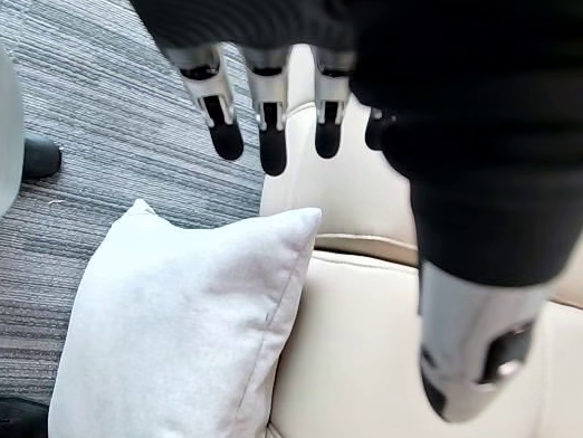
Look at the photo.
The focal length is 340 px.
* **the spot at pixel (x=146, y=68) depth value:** 59.2 cm
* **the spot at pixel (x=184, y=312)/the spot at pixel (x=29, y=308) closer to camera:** the spot at pixel (x=184, y=312)
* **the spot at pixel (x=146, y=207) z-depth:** 56.5 cm
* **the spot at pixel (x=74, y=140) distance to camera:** 54.3 cm
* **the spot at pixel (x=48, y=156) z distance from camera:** 51.0 cm
